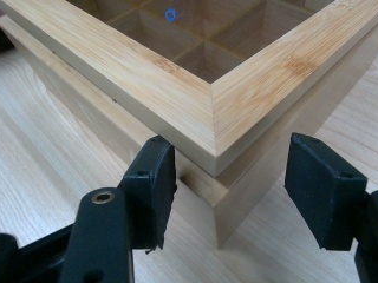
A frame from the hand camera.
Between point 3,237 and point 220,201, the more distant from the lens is point 220,201.
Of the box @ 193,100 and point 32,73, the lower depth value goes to the box @ 193,100.
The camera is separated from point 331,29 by 12 cm.
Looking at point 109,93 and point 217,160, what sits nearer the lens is point 217,160.
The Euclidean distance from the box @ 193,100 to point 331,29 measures 8 cm.
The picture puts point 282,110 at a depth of 9 cm.
